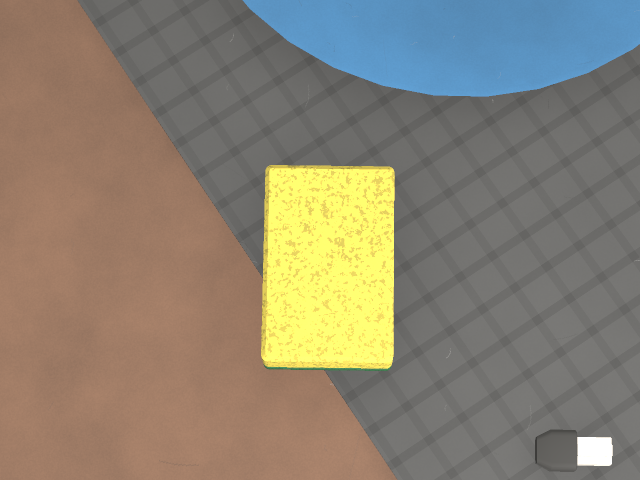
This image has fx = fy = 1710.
Roughly how long would you say the sponge is, in centimeters?
I make the sponge about 8.9 cm.
Quick one: is the sponge under 3.7 cm wide? Reply YES or NO.
NO.
What's the plug's width, in centimeters?
Just about 1.7 cm.
Compute the depth of the sponge in camera coordinates. Report lengths in centimeters.
Roughly 73.8 cm from the viewpoint.
Quick question, how long is the plug, in centimeters?
Best guess, 3.2 cm.
